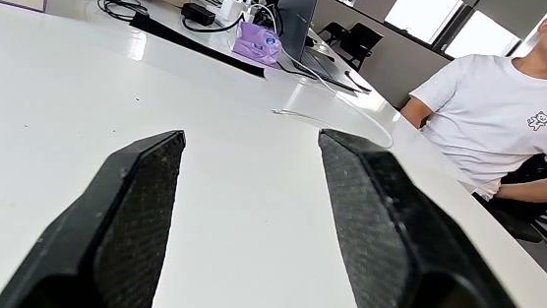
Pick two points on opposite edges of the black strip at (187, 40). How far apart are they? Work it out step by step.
Physical span ≈ 28.2 cm
Endpoints: (133, 18), (262, 72)
Apparent span = sqrt((262 - 133)^2 + (72 - 18)^2) = 140 px
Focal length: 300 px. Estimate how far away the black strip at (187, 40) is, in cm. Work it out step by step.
Distance from the camera = focal length * physical span / apparent span = 300 * 28.2 / 140 = 60.4 cm
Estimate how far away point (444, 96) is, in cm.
102.8
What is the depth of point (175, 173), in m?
0.09
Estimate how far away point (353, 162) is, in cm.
7.3
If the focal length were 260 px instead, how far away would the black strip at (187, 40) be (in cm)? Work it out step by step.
Distance from the camera = focal length * physical span / apparent span = 260 * 28.2 / 140 = 52.4 cm
